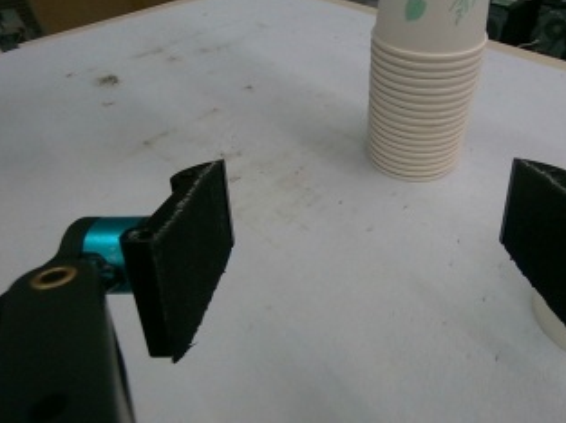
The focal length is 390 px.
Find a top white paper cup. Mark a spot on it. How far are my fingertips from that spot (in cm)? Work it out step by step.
Where the fingertips would meet: pixel (367, 228), depth ≈ 11.2 cm
Top white paper cup: pixel (431, 20), depth ≈ 21.3 cm
Forward = object depth - fingertip depth = 21.3 - 11.2 = 10.1 cm
Right of the fingertips ≈ 4.3 cm
Down from the fingertips ≈ -10.7 cm
Total distance = √(forward² + right² + down²) = √(10.1² + 4.3² + (-10.7)²) = 15.3 cm
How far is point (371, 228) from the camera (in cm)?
25.5
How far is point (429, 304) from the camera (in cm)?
21.3
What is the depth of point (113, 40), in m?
0.497
